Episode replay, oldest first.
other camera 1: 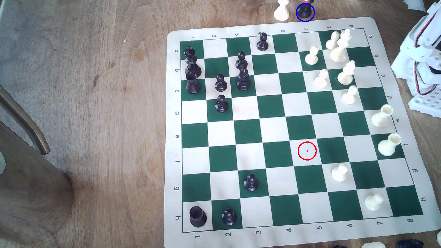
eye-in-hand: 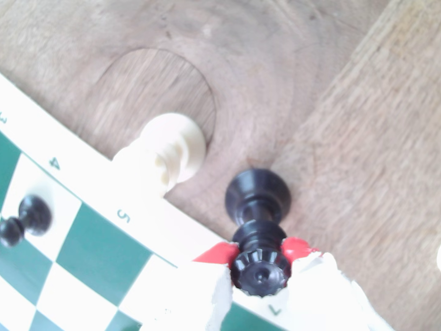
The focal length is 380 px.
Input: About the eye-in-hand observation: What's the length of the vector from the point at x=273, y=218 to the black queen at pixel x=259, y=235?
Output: 0.8 inches
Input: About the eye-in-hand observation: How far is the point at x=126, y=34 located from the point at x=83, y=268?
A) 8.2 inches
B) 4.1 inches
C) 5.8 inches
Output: B) 4.1 inches
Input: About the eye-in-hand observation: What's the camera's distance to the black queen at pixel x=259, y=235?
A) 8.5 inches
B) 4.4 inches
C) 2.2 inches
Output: B) 4.4 inches
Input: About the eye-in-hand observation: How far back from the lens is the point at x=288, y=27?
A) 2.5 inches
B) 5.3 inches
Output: B) 5.3 inches
